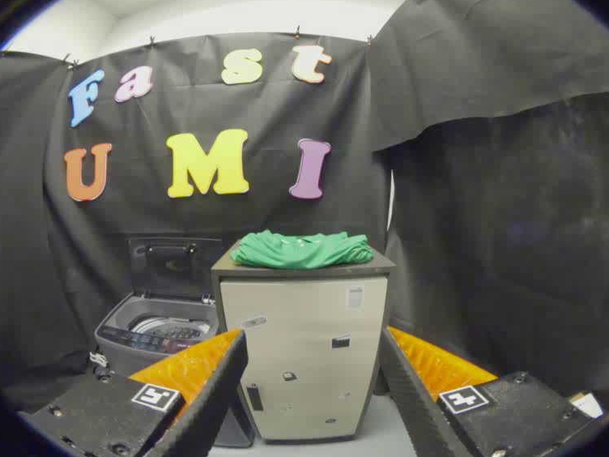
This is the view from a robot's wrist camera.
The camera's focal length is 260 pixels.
Quick sanity check: the black cloth wall at column 539, row 260 more than 0.2 meters out from the camera? Answer yes or no.
Yes.
Which has the lower depth value, pixel column 203, row 180 or pixel column 294, row 251?
Pixel column 294, row 251 is closest.
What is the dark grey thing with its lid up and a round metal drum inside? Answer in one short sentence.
It is a top-loading washing machine with its lid open.
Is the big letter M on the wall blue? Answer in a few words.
No, it's yellow.
What is the Euclidean distance between the black cloth wall at column 539, row 260 and the beige cabinet at column 304, row 357? A rough figure will do.
approx 0.62 meters
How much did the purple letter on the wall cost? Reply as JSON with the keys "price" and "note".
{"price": null, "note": "The photo doesn't show what the purple letter cost."}
Is the beige cabinet at column 304, row 357 in excess of 0.26 meters from the lens? Answer yes or no.
Yes.
